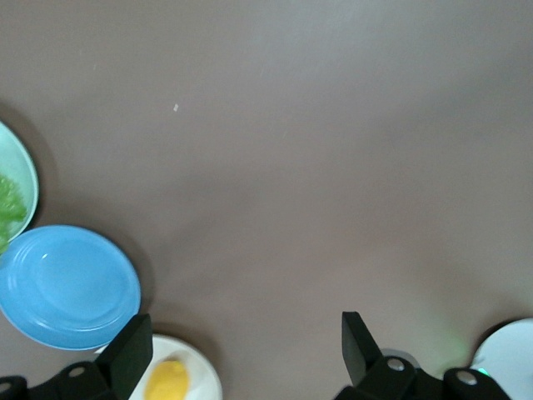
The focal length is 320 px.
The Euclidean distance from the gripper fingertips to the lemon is 40.7 cm.
